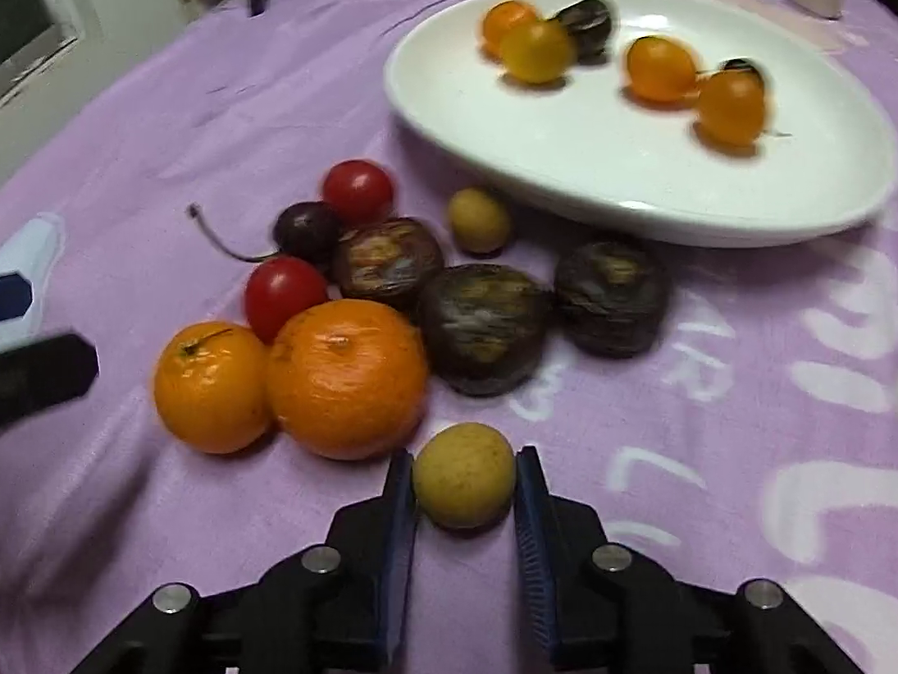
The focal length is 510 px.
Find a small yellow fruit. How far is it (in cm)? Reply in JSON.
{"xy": [465, 486], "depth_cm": 11.0}
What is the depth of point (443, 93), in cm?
23.2
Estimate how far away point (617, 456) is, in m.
0.134
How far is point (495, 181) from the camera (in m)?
0.165
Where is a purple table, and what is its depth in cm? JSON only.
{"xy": [845, 457], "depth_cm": 12.0}
